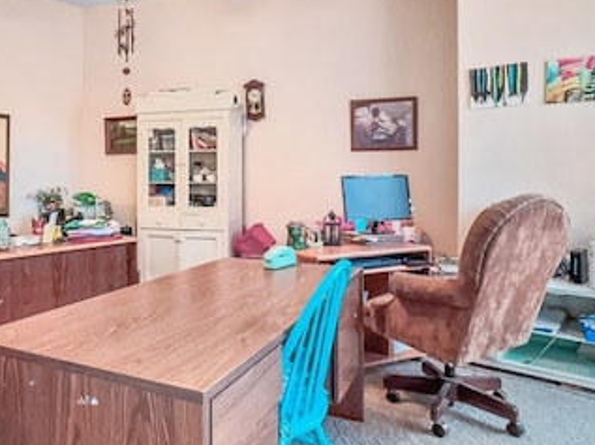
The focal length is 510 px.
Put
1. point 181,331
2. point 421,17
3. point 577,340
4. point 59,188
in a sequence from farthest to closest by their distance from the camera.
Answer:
point 59,188 > point 421,17 > point 577,340 > point 181,331

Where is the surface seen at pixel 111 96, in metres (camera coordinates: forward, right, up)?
(5.10, -1.99, 1.34)

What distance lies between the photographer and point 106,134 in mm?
5147

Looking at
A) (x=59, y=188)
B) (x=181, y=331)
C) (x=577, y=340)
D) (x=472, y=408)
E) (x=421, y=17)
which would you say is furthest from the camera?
(x=59, y=188)

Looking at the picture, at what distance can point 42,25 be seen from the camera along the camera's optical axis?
4.67 m

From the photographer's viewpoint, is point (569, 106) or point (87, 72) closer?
point (569, 106)

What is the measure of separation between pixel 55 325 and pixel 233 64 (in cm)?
379

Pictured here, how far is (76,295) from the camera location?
318cm

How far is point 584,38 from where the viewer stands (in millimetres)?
3110

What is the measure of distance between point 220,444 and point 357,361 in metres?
1.20

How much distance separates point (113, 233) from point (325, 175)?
1.90 metres

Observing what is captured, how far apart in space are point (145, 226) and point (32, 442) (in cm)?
355

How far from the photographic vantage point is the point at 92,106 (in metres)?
5.17

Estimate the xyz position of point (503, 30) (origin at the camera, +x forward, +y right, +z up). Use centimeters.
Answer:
(332, 128, 123)

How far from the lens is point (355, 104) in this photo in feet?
14.3

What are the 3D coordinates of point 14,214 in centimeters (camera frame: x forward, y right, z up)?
(464, -276, 8)

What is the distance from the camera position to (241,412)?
1.18 meters

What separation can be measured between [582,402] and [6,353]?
110 inches

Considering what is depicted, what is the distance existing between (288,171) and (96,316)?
3288 millimetres

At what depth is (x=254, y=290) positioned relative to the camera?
6.04ft

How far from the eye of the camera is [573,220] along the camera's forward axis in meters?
3.25

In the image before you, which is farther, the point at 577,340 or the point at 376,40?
the point at 376,40

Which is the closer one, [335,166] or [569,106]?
[569,106]
